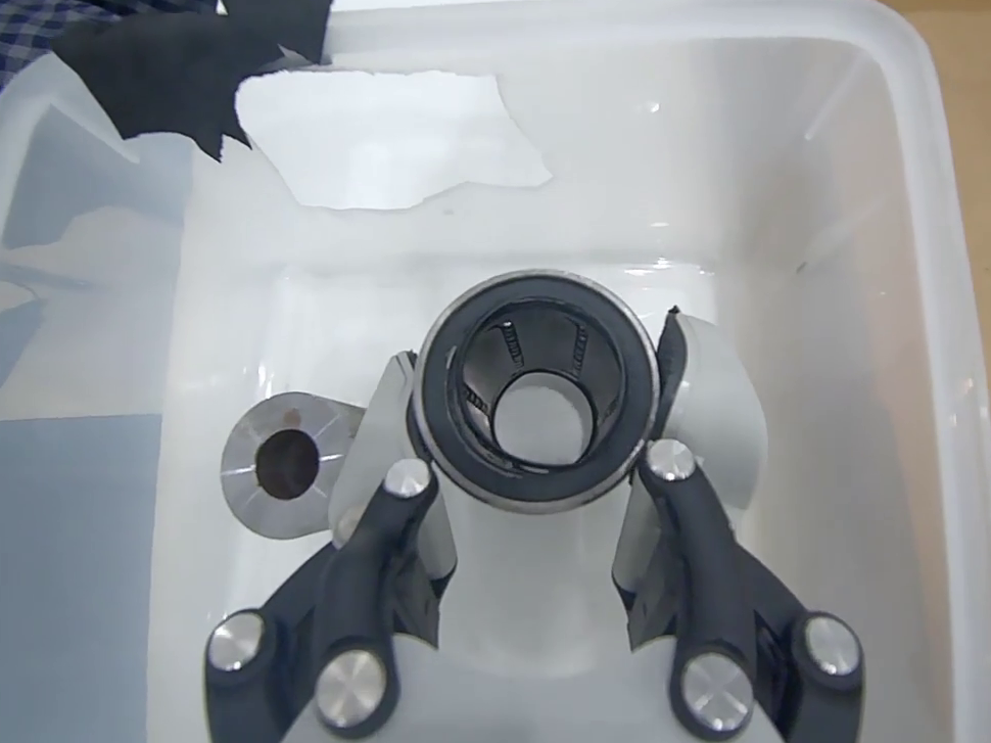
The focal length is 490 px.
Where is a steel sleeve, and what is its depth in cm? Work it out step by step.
Position in the image: (281, 468)
Edges: (261, 534), (305, 393)
Apparent size = sqrt((305 - 261)^2 + (534 - 393)^2) = 148 px
True size: about 3.7 cm
Distance from the camera = focal length * true size / apparent size = 490 * 3.7 / 148 = 12.2 cm
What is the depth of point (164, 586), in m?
0.17
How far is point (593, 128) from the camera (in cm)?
11.6
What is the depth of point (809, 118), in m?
0.10
